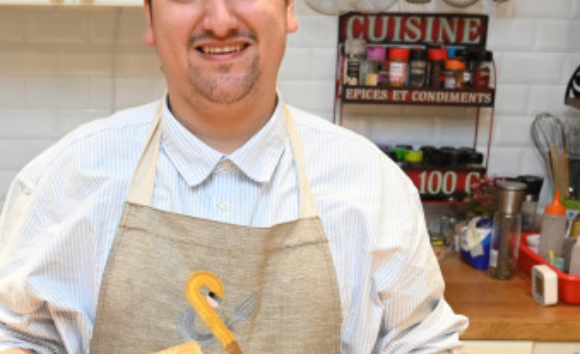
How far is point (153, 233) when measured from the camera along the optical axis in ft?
5.33

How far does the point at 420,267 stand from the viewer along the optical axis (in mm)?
1700

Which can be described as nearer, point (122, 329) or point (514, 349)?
point (122, 329)

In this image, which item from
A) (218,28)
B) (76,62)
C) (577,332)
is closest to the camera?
(218,28)

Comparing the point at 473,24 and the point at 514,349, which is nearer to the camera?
the point at 514,349

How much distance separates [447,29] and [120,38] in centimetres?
108

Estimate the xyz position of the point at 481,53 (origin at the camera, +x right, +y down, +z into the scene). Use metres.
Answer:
(0.62, -0.40, 2.93)

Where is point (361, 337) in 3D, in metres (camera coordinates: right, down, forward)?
(0.14, 0.31, 1.69)

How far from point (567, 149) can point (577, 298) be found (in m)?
0.70

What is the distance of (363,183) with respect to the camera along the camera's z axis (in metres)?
1.71

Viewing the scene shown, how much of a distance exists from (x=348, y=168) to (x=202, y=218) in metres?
0.30

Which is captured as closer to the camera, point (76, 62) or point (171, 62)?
point (171, 62)

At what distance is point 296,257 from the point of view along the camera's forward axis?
165 centimetres

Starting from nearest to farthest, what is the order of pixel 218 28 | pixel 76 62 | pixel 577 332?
pixel 218 28
pixel 577 332
pixel 76 62

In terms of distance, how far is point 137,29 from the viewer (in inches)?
117

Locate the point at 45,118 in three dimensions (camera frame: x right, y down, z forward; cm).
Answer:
(-82, -19, 300)

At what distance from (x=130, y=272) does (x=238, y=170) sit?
27 cm

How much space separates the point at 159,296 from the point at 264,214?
25 cm

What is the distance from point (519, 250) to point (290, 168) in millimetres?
1373

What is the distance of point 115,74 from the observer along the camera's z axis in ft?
9.81

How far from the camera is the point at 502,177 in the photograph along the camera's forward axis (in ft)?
10.2

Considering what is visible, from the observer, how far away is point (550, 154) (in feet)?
9.92

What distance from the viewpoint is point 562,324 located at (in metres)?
2.45
